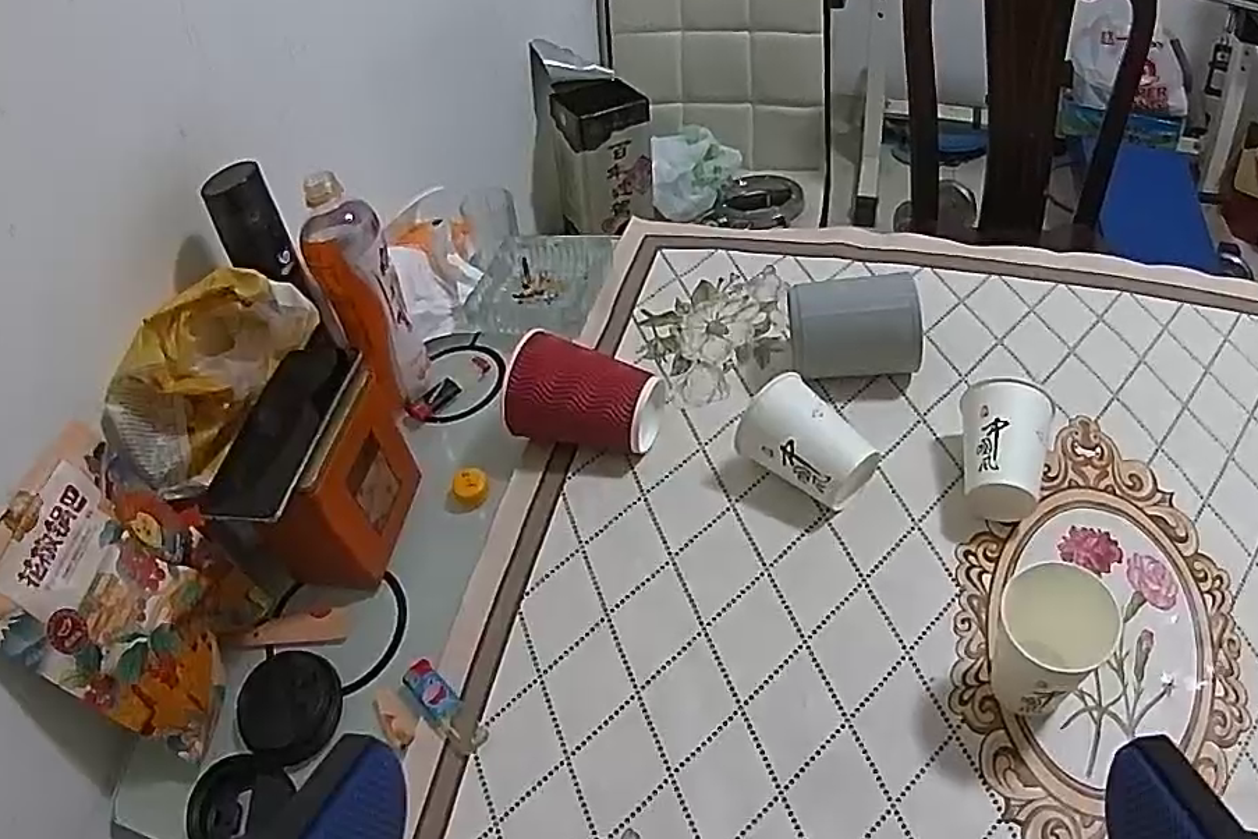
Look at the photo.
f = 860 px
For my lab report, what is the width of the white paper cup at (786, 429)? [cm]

6.1 cm

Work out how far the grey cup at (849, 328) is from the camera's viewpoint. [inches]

26.0 in

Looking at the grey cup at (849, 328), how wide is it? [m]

0.105 m

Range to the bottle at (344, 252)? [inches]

23.2 in

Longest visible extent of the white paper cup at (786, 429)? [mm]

97 mm

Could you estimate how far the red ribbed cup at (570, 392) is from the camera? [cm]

62.5 cm

